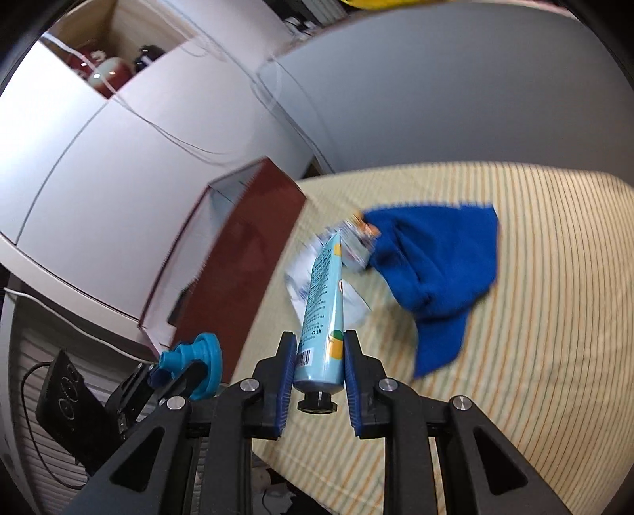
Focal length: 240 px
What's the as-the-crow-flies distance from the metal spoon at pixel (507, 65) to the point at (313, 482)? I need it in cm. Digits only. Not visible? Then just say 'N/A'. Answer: N/A
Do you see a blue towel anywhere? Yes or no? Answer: yes
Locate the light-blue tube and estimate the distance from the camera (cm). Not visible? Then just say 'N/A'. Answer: (323, 313), 12.0 cm
